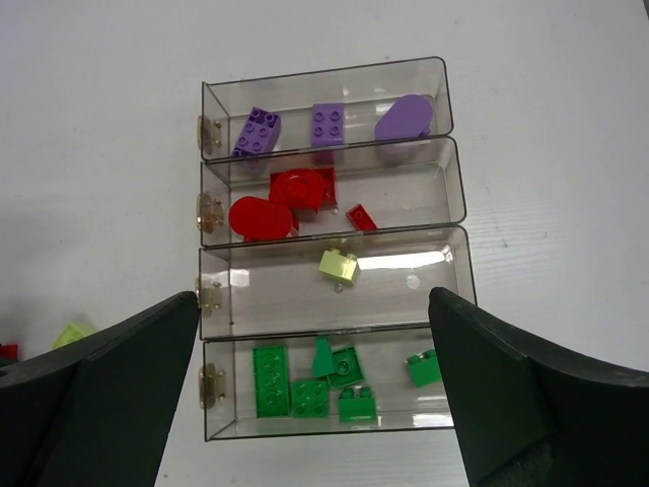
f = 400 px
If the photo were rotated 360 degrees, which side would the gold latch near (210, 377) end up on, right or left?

Left.

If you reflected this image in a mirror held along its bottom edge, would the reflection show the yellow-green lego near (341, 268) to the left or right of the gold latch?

Right.

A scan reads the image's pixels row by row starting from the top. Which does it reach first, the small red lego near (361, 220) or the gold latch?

The small red lego.

